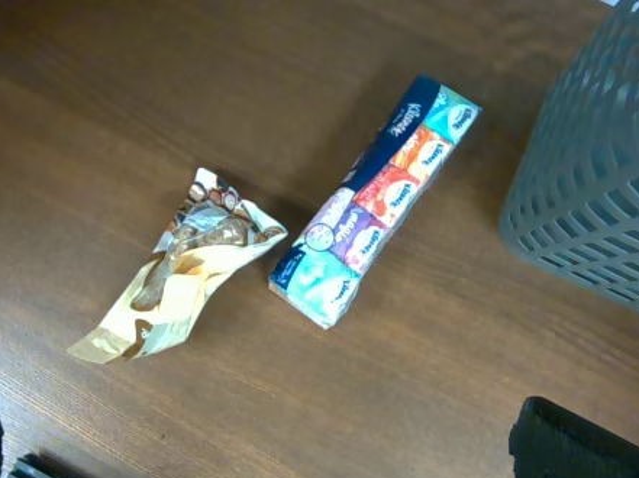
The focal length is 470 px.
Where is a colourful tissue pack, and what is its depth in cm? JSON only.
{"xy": [320, 270], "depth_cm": 42.0}
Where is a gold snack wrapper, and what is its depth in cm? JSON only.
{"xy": [220, 233], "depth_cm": 43.2}
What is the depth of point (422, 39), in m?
0.55
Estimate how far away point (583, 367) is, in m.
0.47
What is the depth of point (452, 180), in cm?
51.0
